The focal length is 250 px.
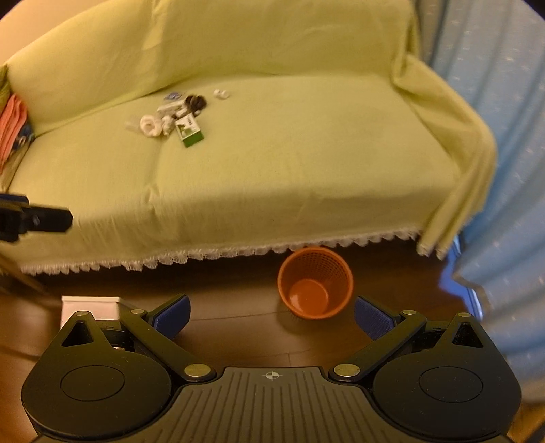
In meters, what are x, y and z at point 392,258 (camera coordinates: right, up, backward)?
(0.464, -0.090, -0.931)

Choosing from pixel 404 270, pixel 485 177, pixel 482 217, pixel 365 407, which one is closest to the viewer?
pixel 365 407

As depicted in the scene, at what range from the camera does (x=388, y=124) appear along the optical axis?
0.691 meters

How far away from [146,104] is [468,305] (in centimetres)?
150.7

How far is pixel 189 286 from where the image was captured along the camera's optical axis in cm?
85.9

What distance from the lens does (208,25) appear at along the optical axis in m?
0.596

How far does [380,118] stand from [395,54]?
35.2cm

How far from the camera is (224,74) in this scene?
774 millimetres

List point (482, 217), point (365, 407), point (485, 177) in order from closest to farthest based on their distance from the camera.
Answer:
point (365, 407), point (485, 177), point (482, 217)

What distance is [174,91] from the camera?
781 millimetres

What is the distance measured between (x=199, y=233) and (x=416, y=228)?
0.690 meters

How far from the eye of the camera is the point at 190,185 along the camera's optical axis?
0.570 metres

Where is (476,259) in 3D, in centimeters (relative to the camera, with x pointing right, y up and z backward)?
(70.0, -8.2, -68.4)

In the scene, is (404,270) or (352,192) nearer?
(352,192)

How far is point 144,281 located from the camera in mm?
857

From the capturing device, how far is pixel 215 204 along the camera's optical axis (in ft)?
1.919

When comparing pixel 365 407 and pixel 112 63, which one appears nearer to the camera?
pixel 365 407

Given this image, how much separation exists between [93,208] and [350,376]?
706 millimetres

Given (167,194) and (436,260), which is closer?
(167,194)

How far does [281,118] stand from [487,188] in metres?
0.681

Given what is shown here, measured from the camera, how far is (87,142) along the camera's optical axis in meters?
0.665

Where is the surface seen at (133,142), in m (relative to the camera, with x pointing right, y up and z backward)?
(-0.430, 0.283, -0.652)

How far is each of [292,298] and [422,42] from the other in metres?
1.142
